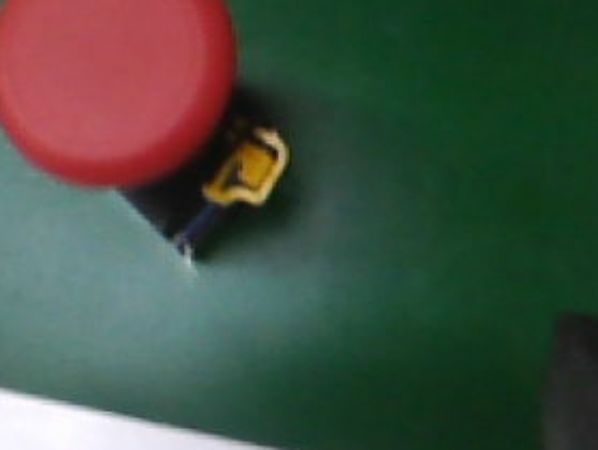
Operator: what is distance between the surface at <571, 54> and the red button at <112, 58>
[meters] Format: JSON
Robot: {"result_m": 0.114}
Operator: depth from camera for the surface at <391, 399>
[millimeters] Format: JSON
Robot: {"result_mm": 219}
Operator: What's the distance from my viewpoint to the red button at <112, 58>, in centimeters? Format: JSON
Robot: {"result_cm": 15.4}
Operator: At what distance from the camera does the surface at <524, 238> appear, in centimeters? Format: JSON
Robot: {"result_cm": 22.3}
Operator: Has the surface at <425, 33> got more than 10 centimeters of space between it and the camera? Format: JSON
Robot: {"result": true}
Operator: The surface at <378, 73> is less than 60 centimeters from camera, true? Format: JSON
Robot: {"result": true}
